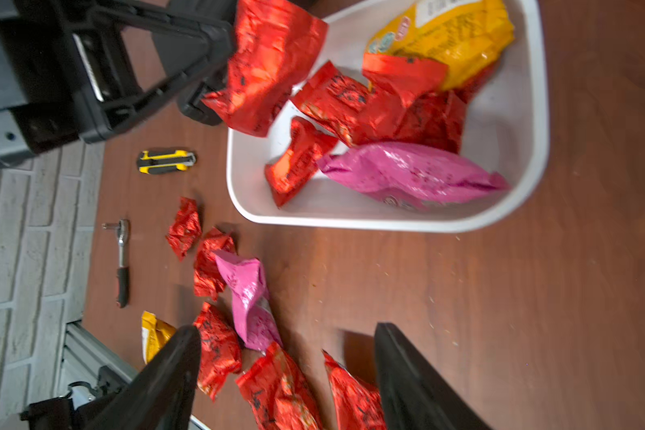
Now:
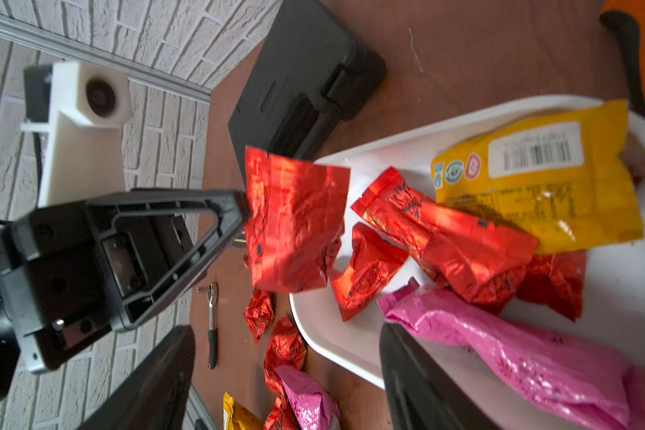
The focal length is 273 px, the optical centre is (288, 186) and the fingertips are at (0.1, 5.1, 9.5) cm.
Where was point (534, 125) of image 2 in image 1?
out of view
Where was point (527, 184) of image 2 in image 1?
[444, 21]
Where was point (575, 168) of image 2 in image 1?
[476, 2]
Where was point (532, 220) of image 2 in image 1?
[445, 48]
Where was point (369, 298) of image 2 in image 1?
[302, 182]
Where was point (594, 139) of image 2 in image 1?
out of view
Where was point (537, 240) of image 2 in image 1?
[446, 65]
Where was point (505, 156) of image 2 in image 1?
[429, 5]
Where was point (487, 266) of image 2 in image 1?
[412, 92]
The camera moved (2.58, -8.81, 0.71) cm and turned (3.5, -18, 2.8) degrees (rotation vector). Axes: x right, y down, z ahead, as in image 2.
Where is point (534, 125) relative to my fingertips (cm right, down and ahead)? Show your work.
Same point in image 1: out of view, so can't triangulate
Estimated depth ≈ 12.8 cm
Right of the camera ≈ 11.6 cm
Down from the camera ≈ -2.7 cm
Offset = (right, down, depth) − fingertips = (11.6, -2.7, 12.8) − (0.1, 5.1, 9.5) = (11.5, -7.8, 3.3) cm
Is that point where the fingertips would close? no
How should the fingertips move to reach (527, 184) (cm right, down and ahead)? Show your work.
Same point in image 1: (444, 21)
Lens distortion: small
With the camera's turn undone = (444, 21) rotated by (-3.5, 18, -2.8) degrees = (566, -9)
Shift in y = -9 − 184 = -193 px
Pixels from centre = -9 − 186 = -195 px
Depth = (focal length × move down − pixels from centre × move ahead) ÷ shift = (273 × (-8.81) − (-195) × 0.71) ÷ (-193) = (-2405.13 − (-138.45)) ÷ (-193) = -2266.68 ÷ (-193) = 11.7 cm
Right of the camera = (x − centre x) × depth ÷ focal length = (527 − 288) × 11.7 ÷ 273 = 10.2 cm
Down from the camera = (y − centre y) × depth ÷ focal length = (184 − 186) × 11.7 ÷ 273 = -0.1 cm
Offset = (right, down, depth) − fingertips = (10.2, -0.1, 11.7) − (0.1, 5.1, 9.5) = (10.1, -5.2, 2.2) cm
Is that point where the fingertips would close? no
